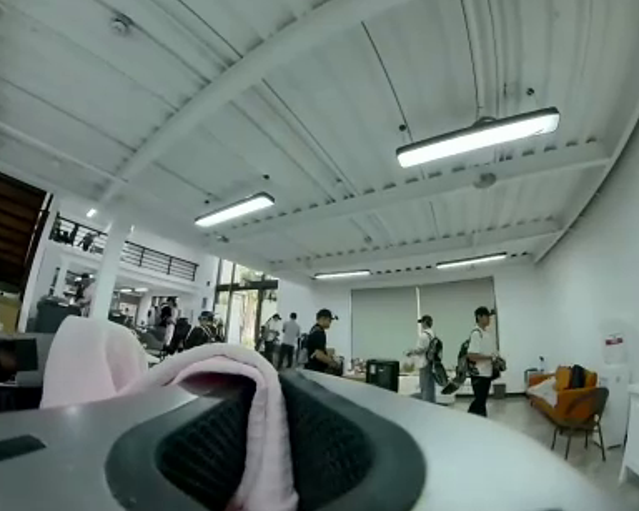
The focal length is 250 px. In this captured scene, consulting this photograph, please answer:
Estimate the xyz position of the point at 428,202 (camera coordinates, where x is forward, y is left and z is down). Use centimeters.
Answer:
(307.3, -136.7, -64.6)

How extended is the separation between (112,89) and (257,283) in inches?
164.45

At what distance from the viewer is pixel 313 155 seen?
227.8cm

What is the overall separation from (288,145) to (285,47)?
1.037m

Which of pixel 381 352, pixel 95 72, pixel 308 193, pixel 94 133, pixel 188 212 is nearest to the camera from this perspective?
pixel 95 72

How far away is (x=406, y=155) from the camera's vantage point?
1.754 meters

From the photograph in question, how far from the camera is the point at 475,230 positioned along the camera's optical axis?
12.475 ft

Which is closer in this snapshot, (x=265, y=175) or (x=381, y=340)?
(x=265, y=175)

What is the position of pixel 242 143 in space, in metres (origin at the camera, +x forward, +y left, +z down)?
(2.097, 0.683, -1.023)

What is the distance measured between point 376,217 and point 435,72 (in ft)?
7.158

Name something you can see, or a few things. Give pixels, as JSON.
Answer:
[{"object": "cloth", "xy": [257, 455]}]

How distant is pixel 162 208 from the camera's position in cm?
328.0

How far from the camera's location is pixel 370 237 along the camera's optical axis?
4165 mm

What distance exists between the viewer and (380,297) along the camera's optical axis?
5332 mm

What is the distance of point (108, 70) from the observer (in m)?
1.155

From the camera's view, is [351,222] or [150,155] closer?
[150,155]

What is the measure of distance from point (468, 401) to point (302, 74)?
5.816 meters

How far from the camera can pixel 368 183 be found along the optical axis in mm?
2728
